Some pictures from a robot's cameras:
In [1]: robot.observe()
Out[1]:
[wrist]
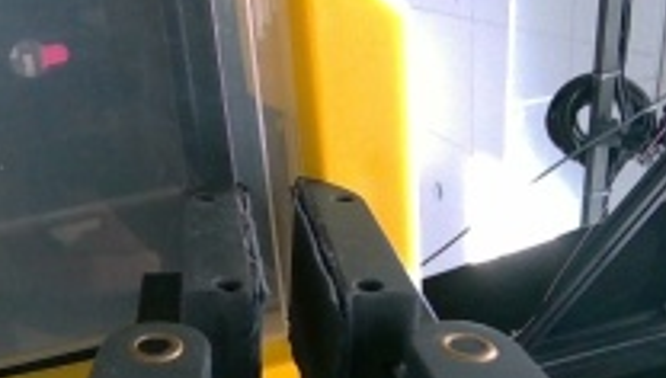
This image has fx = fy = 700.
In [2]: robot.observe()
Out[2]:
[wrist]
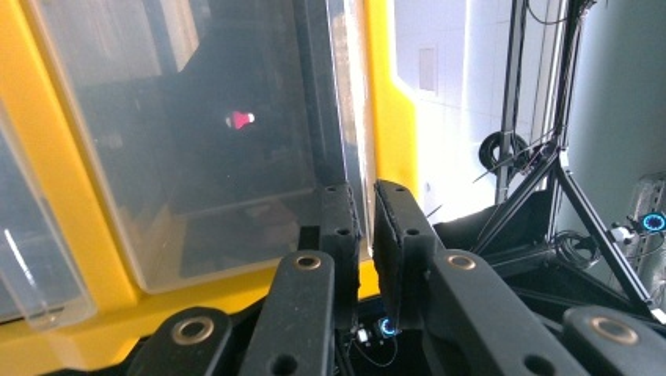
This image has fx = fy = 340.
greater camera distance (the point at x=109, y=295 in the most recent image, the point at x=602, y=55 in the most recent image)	the point at x=602, y=55 in the most recent image
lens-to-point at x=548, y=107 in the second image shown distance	1.24 metres
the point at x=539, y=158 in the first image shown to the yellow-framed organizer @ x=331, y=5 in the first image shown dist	1.81 metres
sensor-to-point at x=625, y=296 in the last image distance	1.14 metres
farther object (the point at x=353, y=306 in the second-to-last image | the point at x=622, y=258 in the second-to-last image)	the point at x=622, y=258 in the second-to-last image
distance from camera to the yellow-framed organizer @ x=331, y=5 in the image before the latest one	0.08 metres
